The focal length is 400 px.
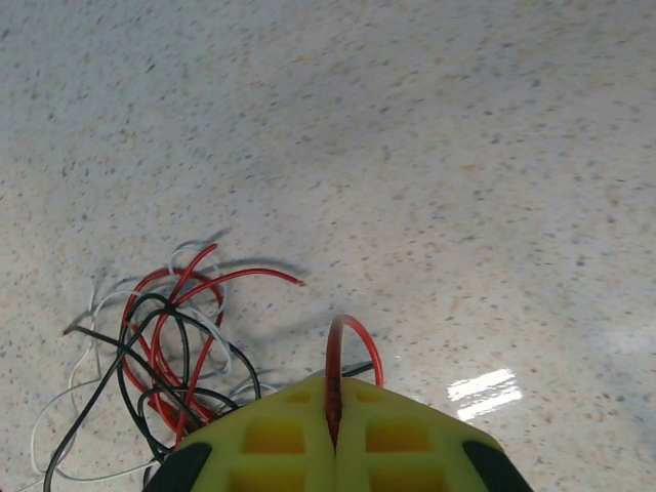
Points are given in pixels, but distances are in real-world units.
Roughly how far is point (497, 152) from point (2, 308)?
12.75 inches

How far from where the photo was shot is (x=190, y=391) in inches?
9.44

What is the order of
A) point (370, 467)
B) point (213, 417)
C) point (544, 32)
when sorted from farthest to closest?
point (213, 417), point (544, 32), point (370, 467)

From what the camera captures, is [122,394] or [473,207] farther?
[122,394]

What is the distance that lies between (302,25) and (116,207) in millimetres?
157

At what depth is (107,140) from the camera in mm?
247

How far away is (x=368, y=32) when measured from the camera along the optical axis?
0.223 metres

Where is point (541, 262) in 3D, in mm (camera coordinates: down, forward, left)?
(7, 215, -115)

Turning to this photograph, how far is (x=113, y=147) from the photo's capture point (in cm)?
24.7

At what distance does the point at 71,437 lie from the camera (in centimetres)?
24.7

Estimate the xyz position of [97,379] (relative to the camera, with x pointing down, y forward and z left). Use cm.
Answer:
(8.0, 24.7, 14.4)

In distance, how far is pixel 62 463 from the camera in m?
0.261

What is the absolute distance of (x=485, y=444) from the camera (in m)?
0.062

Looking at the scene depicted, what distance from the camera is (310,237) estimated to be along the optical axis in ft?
0.762

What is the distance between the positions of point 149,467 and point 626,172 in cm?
32.7

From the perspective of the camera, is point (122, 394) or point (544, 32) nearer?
point (544, 32)

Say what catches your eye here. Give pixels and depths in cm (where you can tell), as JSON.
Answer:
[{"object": "table", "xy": [432, 153], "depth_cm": 22.1}, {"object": "tangled cables", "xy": [169, 343]}]

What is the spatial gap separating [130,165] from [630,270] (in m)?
0.291
